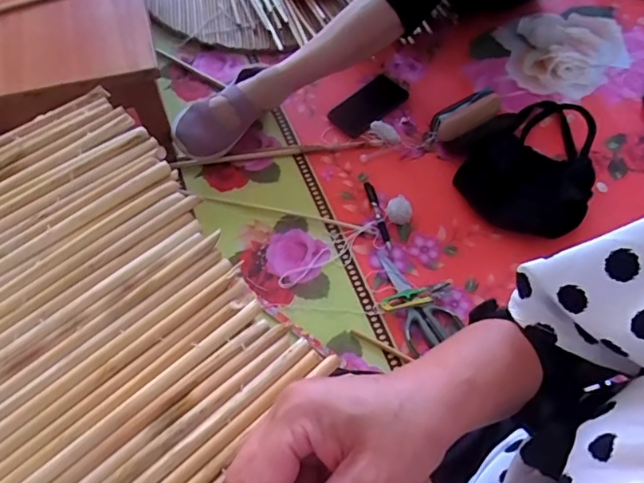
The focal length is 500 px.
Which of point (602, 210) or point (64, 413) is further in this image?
point (602, 210)

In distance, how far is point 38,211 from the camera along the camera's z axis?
347mm

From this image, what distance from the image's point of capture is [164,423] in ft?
0.988

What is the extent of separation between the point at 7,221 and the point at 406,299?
1.887 ft

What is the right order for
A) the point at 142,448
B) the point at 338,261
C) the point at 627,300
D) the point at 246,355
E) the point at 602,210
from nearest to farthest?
1. the point at 627,300
2. the point at 142,448
3. the point at 246,355
4. the point at 338,261
5. the point at 602,210

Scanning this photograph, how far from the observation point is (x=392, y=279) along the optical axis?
0.814 m

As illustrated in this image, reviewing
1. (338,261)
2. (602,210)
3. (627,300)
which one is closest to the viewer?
(627,300)

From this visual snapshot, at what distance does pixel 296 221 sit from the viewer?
0.860 meters

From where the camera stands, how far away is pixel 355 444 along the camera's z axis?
0.230 meters

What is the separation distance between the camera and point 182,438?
11.75 inches

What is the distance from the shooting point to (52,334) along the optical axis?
0.314 meters

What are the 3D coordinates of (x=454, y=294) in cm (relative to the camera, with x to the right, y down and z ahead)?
(21.4, 8.6, 81.5)

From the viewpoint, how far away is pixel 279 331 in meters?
0.333

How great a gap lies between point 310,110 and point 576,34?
60.4 centimetres

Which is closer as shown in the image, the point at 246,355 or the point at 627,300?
the point at 627,300

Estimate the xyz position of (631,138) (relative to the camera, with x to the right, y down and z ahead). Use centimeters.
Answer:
(59.7, -19.9, 97.4)

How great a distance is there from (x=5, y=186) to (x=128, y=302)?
12.5 cm

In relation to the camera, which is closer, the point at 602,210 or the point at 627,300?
the point at 627,300

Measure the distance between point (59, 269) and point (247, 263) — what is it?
493 millimetres

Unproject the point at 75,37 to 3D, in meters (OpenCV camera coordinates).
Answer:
(-0.360, -0.298, 0.736)

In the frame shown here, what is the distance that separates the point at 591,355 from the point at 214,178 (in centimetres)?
71.1

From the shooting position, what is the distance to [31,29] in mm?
736

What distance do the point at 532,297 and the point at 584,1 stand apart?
3.679 ft
